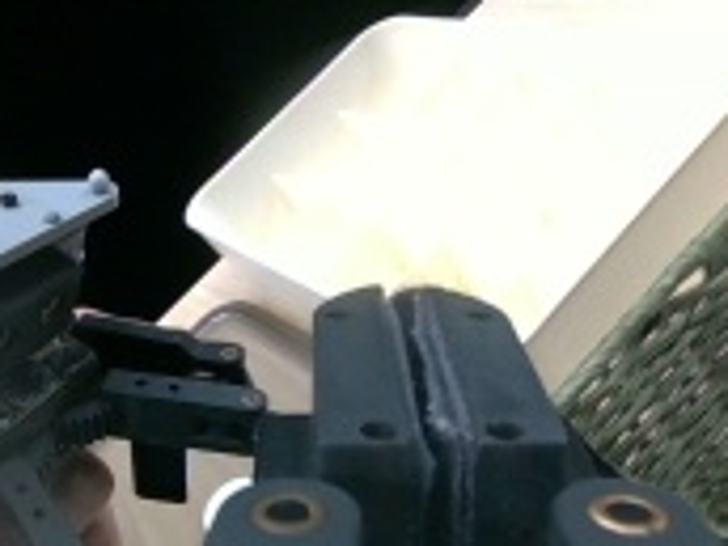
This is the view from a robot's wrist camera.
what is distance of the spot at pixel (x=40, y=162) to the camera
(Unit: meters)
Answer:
approx. 1.328 meters
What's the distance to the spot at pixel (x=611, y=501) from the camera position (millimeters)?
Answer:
approx. 74 millimeters
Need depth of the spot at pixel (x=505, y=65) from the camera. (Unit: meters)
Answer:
approx. 0.555 meters
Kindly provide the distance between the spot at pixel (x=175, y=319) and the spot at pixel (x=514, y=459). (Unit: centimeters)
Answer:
approx. 57.8 centimeters
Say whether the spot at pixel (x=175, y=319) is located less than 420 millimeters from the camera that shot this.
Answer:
no
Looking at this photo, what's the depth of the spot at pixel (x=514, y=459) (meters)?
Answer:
approx. 0.081 meters
